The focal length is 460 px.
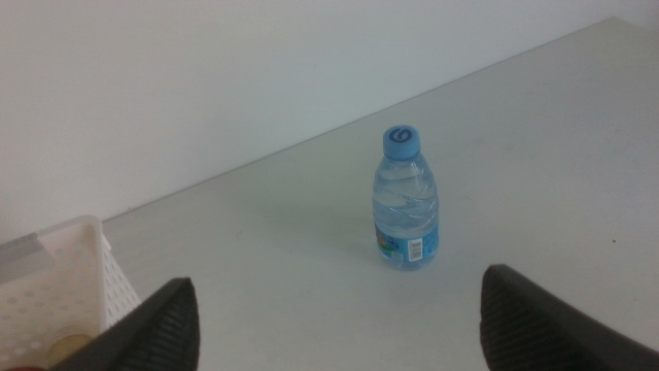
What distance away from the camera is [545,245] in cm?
48.8

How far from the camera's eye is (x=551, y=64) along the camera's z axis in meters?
0.71

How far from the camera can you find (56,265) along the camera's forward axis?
43.2cm

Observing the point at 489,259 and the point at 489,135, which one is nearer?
the point at 489,259

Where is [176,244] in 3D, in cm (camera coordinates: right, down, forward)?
(-19.6, 7.1, 58.0)

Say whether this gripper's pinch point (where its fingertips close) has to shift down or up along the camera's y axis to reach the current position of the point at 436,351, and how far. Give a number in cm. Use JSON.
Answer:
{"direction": "down", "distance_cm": 12.2}

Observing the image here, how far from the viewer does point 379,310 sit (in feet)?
1.53

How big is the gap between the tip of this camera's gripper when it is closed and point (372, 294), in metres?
0.37

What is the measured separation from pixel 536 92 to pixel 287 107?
354mm

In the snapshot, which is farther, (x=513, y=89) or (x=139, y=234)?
(x=513, y=89)

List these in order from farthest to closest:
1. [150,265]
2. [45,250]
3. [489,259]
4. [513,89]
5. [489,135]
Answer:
[513,89] → [489,135] → [150,265] → [489,259] → [45,250]

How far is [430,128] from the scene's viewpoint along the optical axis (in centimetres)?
65.1

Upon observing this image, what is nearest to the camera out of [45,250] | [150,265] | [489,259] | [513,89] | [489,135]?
[45,250]

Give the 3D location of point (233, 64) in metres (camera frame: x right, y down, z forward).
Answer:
(-0.122, -0.149, 0.563)

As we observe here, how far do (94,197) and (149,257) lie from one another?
0.12m

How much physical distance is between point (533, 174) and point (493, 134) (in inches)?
3.42

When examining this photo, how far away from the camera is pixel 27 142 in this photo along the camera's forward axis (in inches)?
20.70

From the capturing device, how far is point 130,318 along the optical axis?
93mm

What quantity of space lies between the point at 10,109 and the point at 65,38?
0.10 m

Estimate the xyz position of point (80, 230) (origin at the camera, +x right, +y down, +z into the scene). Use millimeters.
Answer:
(-227, 38, 419)

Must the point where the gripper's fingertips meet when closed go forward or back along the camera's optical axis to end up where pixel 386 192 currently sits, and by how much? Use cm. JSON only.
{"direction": "forward", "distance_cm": 30.5}

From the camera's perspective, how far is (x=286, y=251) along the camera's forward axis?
540 mm

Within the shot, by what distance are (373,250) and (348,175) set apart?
13.0 centimetres

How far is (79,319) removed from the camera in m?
0.48

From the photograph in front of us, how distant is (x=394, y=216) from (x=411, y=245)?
43 mm

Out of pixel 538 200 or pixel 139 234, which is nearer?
pixel 538 200

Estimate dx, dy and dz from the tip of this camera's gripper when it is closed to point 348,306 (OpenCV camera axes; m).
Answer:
(0.011, 0.093, 0.358)
